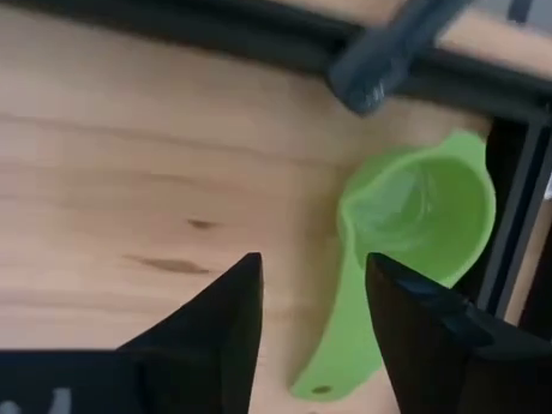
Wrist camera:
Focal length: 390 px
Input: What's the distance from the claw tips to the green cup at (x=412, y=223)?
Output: 0.088m
